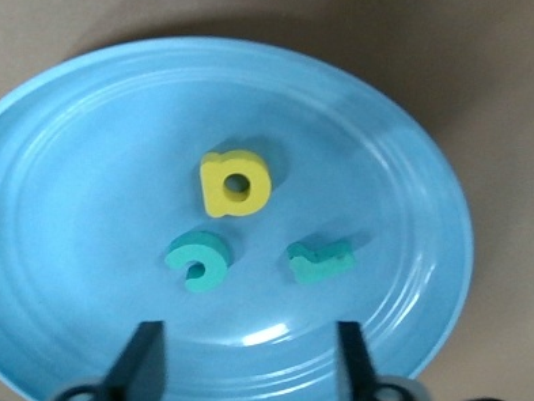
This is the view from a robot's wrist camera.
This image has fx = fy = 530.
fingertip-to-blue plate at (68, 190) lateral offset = Left: 0.068 metres.
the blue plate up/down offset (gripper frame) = Up: 0.044 metres.
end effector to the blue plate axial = 0.032 metres.
